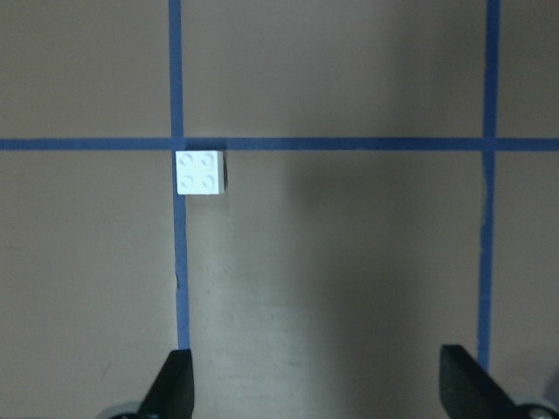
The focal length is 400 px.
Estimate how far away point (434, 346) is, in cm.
32.5
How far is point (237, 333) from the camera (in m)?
0.335
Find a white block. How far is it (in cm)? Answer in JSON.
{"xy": [201, 176], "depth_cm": 30.1}
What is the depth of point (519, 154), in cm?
30.6
